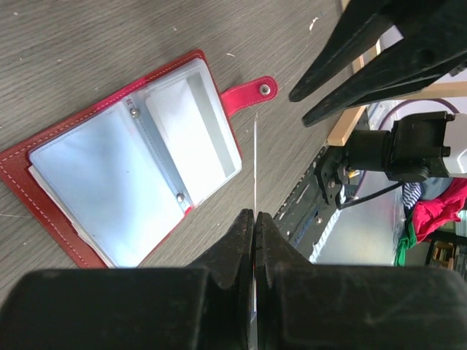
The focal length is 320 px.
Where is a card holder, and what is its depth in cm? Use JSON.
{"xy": [111, 175], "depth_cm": 19.0}
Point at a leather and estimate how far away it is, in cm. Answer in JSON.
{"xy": [9, 163], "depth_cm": 15.3}
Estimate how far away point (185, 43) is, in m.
0.236
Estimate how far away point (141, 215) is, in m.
0.209
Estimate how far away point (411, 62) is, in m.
0.143
